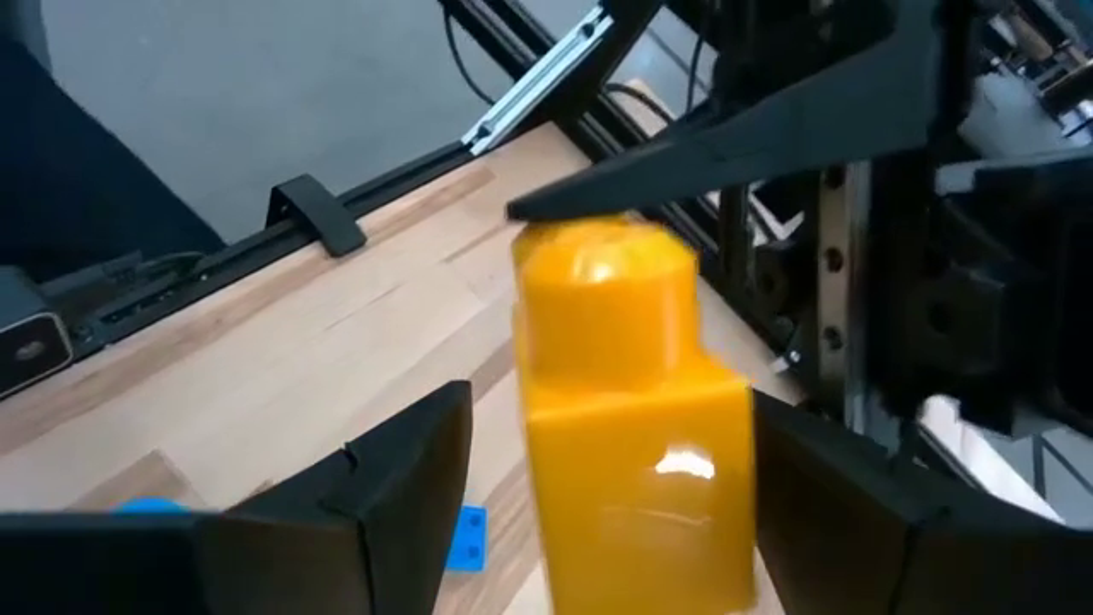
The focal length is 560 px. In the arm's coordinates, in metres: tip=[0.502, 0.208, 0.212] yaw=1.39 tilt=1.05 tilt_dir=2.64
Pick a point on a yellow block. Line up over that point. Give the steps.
Yellow block: pixel (636, 404)
Going straight down, the gripper lands at: (599, 404)
Error right in the picture ~ -0.012 m, ignoring height (the point only appears right of the landing spot because of the viewpoint)
Error up in the picture ~ -0.013 m
Picture right, in the arm's axes = (cos(yaw), sin(yaw)) = (cos(1.39), sin(1.39)) = (0.180, 0.984)
Picture up, in the arm's axes = (-sin(yaw), cos(yaw)) = (-0.984, 0.180)
Move = error right * picture right + error up * picture up = -0.012 * (0.180, 0.984) + (-0.013) * (-0.984, 0.180) = (0.011, -0.014) m
Goal = tip + move = (0.502, 0.208) + (0.011, -0.014) = (0.513, 0.194) m
Length of the move = sqrt(0.011**2 + (-0.014)**2) = 0.018 m
Lined up before the move (within 0.02 m)? 0.018 < 0.02, so yes
